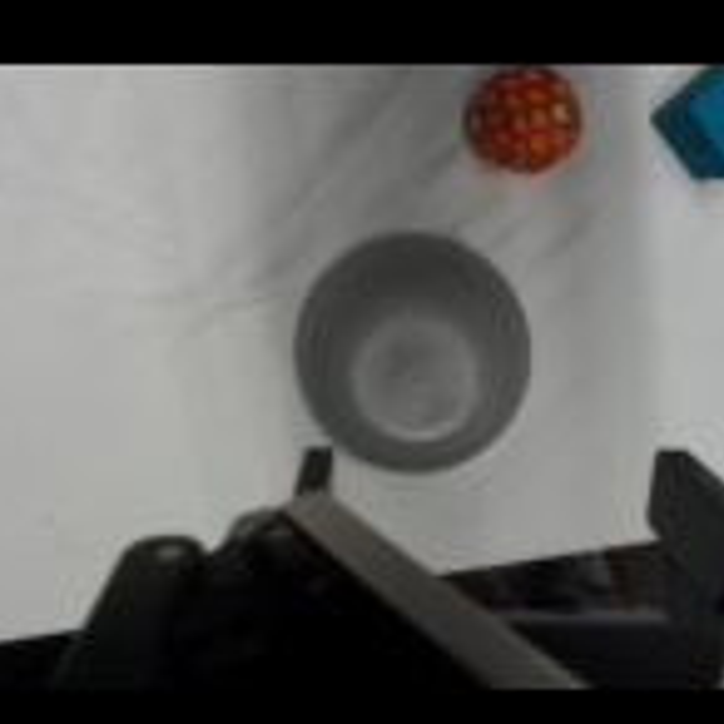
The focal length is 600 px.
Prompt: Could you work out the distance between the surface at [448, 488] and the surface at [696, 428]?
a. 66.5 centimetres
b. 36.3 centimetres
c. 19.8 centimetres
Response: c

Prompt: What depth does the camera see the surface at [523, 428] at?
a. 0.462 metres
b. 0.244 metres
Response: a

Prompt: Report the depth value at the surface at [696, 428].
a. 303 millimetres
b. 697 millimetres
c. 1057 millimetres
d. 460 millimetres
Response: d

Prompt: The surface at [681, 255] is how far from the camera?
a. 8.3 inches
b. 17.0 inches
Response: b

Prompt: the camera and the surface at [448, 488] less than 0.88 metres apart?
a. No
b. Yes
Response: b

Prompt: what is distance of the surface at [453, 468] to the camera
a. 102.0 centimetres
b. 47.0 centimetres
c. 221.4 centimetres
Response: b

